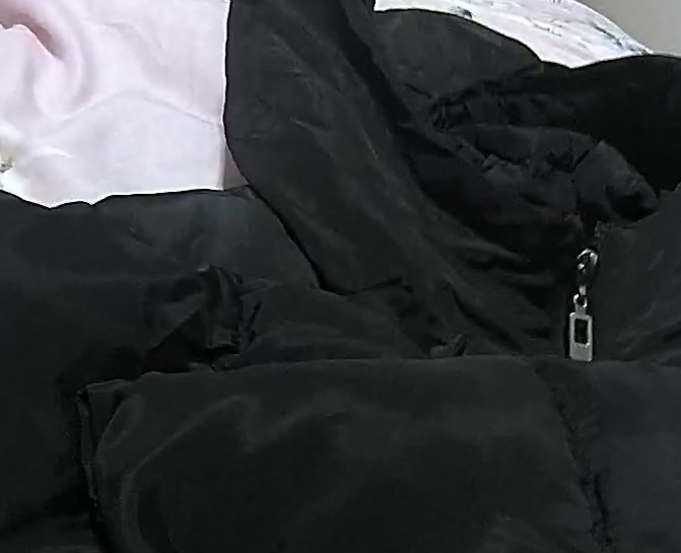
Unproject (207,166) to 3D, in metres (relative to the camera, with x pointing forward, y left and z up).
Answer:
(0.295, 0.061, 0.054)

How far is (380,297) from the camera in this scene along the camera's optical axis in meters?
0.203

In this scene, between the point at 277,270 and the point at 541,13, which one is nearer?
the point at 277,270

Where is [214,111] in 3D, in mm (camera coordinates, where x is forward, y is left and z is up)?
(340, 65, 95)

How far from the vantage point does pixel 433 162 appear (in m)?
0.242

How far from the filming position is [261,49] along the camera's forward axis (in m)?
0.270

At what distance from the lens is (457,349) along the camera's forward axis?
196 millimetres

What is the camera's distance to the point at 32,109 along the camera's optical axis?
307 mm

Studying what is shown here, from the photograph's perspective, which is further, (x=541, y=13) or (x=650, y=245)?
(x=541, y=13)

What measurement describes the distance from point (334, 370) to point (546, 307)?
0.124m

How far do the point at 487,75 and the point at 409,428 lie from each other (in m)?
0.293

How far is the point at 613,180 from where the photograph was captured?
0.290 metres

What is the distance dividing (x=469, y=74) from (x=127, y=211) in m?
0.247

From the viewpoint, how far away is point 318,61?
0.261m

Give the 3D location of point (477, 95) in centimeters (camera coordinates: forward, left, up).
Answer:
(34.6, -8.1, 10.6)

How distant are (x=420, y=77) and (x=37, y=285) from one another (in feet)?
0.944

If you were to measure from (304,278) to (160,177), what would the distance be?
0.378ft

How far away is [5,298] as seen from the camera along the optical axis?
0.407 feet

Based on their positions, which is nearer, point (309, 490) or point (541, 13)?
point (309, 490)

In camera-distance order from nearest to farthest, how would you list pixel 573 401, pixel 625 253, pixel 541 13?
pixel 573 401 → pixel 625 253 → pixel 541 13

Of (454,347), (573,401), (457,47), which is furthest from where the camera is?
(457,47)

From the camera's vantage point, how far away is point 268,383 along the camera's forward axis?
0.408 feet

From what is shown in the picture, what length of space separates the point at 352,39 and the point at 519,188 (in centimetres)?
9.7
